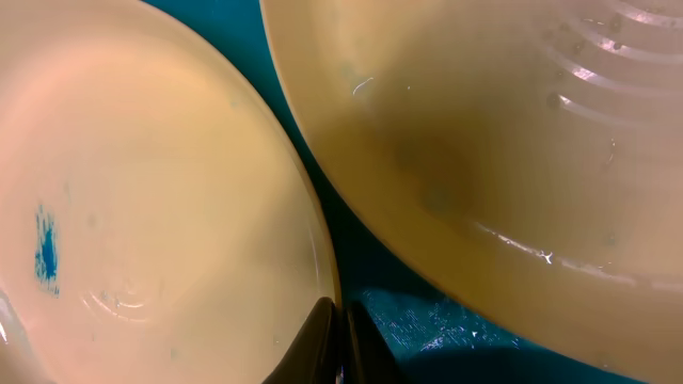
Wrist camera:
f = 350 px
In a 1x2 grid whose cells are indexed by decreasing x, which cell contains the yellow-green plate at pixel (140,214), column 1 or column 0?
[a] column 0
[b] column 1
b

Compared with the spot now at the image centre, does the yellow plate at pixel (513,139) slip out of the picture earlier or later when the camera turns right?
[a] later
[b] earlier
a

